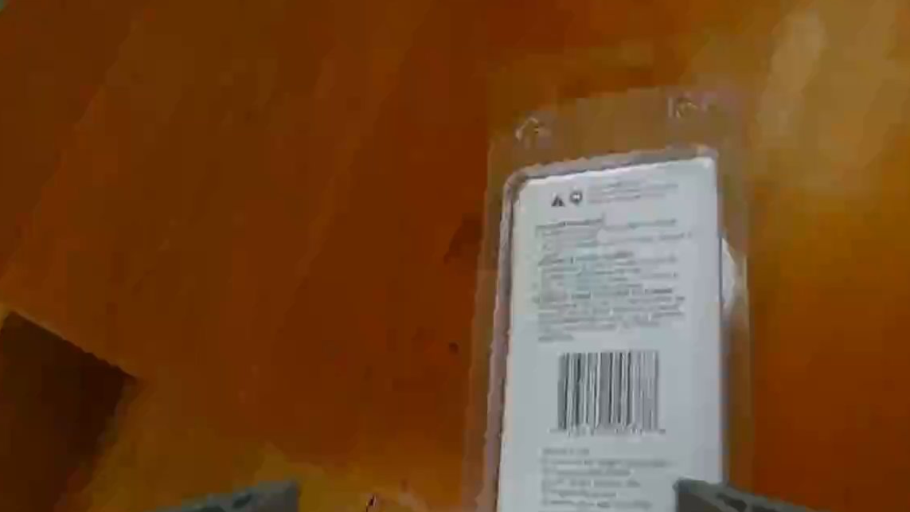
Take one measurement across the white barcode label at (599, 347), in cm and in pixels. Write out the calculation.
Real size ≈ 5.6 cm
Opposite edges: (506, 344), (722, 351)
Apparent size = sqrt((722 - 506)^2 + (351 - 344)^2) = 216 px
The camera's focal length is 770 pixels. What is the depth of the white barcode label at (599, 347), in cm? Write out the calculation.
Depth = focal length * real size / apparent size = 770 * 5.6 / 216 = 20.0 cm
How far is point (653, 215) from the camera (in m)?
0.204
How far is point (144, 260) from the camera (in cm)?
26.8
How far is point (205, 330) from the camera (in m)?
0.253
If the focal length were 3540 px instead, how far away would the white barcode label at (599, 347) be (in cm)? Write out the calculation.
Depth = focal length * real size / apparent size = 3540 * 5.6 / 216 = 91.8 cm
